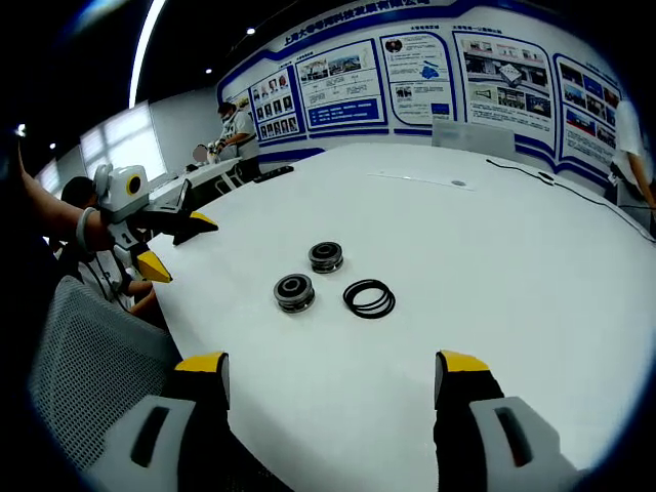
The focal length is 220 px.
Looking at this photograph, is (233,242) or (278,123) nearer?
(233,242)

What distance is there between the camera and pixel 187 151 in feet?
10.660

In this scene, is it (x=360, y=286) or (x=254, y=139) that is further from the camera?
(x=254, y=139)

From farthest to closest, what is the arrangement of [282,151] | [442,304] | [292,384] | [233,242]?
[282,151], [233,242], [442,304], [292,384]

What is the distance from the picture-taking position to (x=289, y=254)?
0.300 metres

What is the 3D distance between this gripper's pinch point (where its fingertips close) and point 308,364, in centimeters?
5.3

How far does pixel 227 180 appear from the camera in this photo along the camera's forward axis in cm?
186.7

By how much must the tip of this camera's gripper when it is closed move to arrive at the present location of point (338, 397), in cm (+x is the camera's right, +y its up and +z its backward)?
(0.1, -4.4, -0.9)

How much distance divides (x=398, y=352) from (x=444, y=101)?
7.270ft

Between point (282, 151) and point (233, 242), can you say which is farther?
point (282, 151)

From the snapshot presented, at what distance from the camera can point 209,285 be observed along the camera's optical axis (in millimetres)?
268

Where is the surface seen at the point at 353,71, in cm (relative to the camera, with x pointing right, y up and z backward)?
(23.0, 198.9, -174.0)

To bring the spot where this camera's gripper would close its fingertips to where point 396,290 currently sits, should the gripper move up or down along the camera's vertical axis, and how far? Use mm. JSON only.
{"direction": "up", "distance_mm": 23}

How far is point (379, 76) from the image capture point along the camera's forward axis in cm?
163.4

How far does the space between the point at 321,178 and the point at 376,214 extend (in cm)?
30.2

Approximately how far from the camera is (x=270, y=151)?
3.328 m

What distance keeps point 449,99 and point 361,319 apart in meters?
2.191

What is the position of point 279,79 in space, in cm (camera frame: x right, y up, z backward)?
(-75.9, 250.5, -231.0)

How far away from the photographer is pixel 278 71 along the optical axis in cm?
221.8

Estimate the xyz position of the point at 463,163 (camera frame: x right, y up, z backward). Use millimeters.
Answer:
(467, 318, -618)

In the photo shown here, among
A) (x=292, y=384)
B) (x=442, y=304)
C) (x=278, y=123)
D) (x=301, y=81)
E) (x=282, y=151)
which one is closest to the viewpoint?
(x=292, y=384)

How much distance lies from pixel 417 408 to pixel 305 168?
2.538 feet

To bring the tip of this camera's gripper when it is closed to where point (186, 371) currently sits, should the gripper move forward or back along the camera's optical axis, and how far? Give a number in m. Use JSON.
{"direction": "back", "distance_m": 0.051}

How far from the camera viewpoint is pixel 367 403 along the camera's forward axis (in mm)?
127

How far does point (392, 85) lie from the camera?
64.56 inches

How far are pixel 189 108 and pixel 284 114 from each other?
2.409 metres

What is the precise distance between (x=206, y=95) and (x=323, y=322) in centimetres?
520.5
